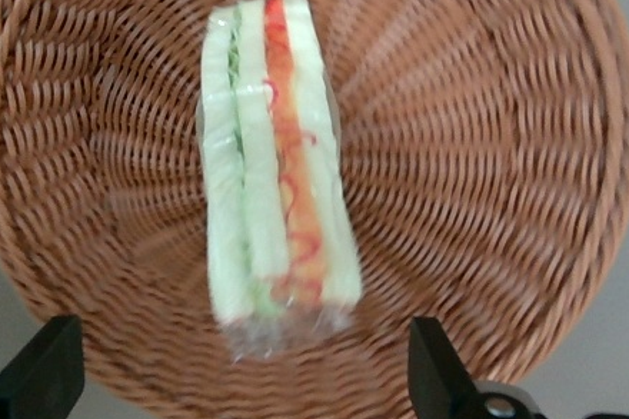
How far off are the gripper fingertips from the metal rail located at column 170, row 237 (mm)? The camera can't see the metal rail from here.
My camera shows the sandwich located at column 275, row 178; should I move up or down in this frame to point straight at it? Up.
